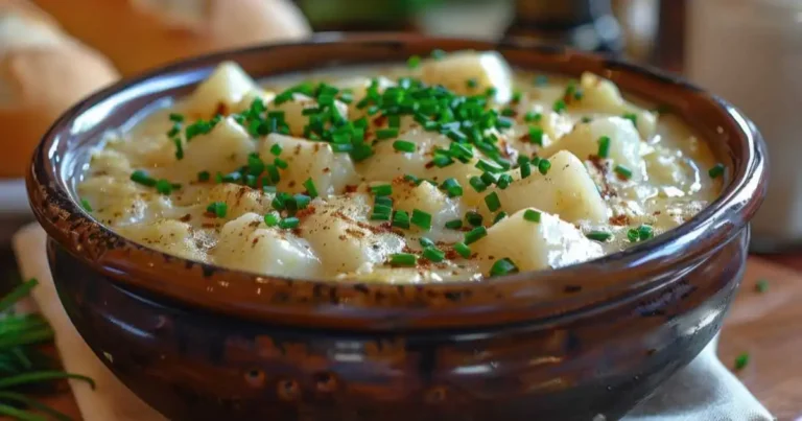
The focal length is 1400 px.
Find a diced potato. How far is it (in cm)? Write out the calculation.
Location: (535, 243)
Opposite edges: (471, 244), (600, 246)
Span in the image = sqrt((600 - 471)^2 + (246 - 244)^2) = 129 px
Real span: about 2.9 cm
Depth = focal length * real span / span in the image = 1400 * 2.9 / 129 = 31.5 cm
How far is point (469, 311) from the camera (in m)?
0.284
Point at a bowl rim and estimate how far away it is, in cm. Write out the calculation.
Location: (402, 299)
Opposite edges: (52, 236), (752, 215)
Span in the image = sqrt((752 - 52)^2 + (236 - 215)^2) = 700 px
Real span: about 14.7 cm
Depth = focal length * real span / span in the image = 1400 * 14.7 / 700 = 29.4 cm
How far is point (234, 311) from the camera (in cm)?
29.1
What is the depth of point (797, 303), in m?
0.416
